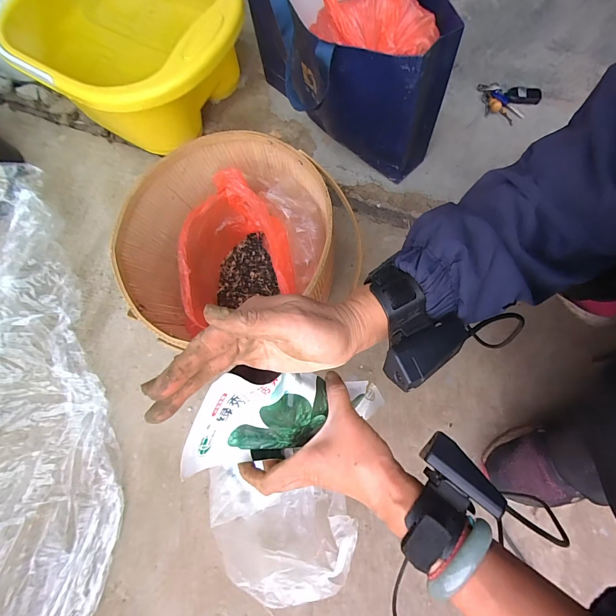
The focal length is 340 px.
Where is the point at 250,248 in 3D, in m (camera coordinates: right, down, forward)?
(-0.093, -0.103, 0.578)

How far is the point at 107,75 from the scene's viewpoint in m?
0.604

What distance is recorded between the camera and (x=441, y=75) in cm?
41.9

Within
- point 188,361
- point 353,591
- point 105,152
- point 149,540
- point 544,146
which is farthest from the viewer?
point 105,152

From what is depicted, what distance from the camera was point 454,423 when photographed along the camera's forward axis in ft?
1.659

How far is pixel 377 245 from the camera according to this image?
583 mm

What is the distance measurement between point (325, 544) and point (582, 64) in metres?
0.941

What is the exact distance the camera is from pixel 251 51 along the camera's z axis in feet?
2.315

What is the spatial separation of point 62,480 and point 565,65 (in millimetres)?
1134

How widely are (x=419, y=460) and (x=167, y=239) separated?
489mm

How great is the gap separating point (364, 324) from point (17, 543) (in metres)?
0.600

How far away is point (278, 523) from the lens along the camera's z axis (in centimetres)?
49.7

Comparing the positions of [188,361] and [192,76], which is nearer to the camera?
[188,361]

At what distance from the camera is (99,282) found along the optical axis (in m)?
0.629

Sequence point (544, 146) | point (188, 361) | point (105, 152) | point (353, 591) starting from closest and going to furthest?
1. point (188, 361)
2. point (544, 146)
3. point (353, 591)
4. point (105, 152)

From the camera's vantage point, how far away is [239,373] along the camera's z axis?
11.40 inches

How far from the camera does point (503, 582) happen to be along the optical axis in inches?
9.20

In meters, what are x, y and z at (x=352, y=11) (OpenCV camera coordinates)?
(0.060, -0.400, 0.428)

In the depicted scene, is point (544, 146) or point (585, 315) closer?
point (544, 146)

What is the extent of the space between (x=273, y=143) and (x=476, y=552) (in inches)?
17.59

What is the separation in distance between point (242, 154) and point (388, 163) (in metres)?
0.240

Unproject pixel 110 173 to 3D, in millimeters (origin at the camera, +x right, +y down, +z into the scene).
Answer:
(-380, -266, 678)

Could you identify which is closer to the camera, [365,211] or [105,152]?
[365,211]
